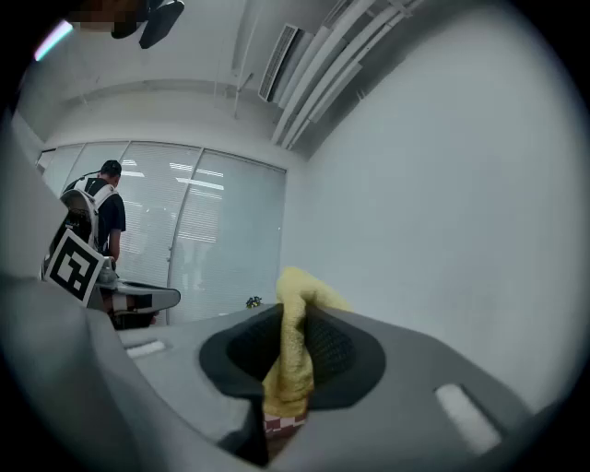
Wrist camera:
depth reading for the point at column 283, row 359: 0.09 m
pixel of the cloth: column 288, row 364
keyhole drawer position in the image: Not in this picture
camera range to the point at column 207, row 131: 1.35 m
